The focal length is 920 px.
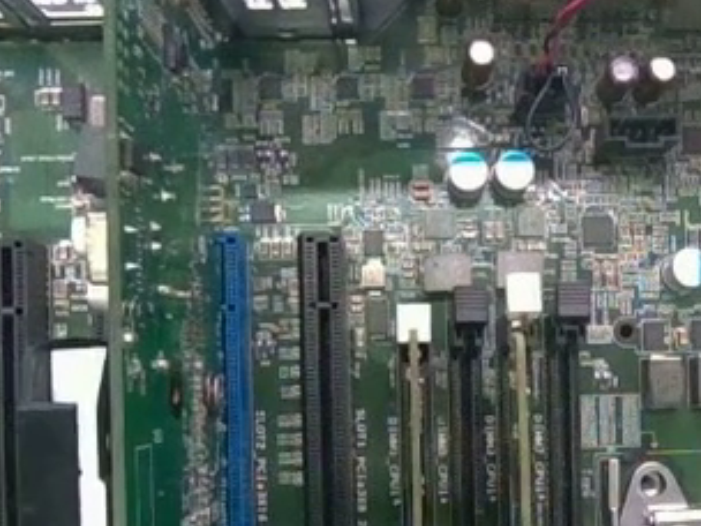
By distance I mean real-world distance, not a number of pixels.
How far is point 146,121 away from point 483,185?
76 millimetres

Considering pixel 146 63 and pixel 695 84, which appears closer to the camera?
pixel 146 63

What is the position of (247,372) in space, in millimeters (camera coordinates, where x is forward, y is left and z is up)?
(191, 21, -23)

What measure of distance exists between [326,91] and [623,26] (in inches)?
2.54

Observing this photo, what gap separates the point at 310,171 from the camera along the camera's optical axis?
19.7 cm

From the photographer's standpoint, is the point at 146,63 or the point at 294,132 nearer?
the point at 146,63

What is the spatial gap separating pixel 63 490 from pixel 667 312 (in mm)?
125

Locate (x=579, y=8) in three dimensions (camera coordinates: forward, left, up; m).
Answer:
(0.191, -0.048, 0.052)

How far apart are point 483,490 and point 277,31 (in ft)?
0.340

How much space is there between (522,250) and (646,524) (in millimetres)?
63

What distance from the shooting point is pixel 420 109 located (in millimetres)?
198

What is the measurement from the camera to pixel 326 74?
7.88 inches

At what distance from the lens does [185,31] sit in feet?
0.534

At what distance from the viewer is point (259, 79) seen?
0.660 feet

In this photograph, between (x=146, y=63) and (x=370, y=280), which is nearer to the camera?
(x=146, y=63)

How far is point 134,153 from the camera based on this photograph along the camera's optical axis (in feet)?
0.432

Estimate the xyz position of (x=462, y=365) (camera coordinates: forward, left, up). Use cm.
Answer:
(18.6, -2.3, -2.1)

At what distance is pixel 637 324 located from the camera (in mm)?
188

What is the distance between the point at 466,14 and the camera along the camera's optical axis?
0.651ft

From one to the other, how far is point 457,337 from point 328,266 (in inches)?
1.19

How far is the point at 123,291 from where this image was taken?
124 millimetres
